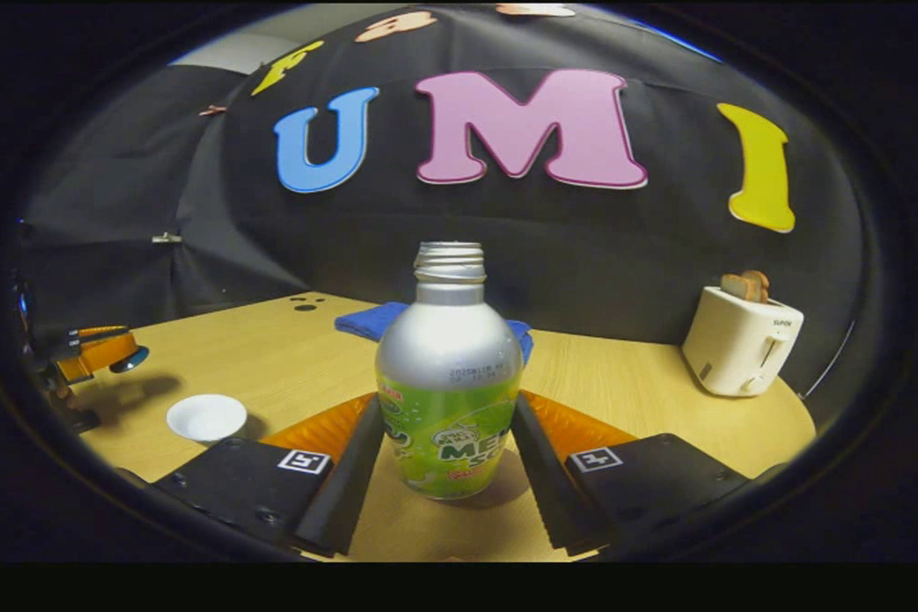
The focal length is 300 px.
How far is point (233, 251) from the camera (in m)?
0.763
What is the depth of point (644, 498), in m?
0.047
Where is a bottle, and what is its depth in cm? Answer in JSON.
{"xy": [450, 350], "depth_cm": 10.6}
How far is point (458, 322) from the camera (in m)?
0.111
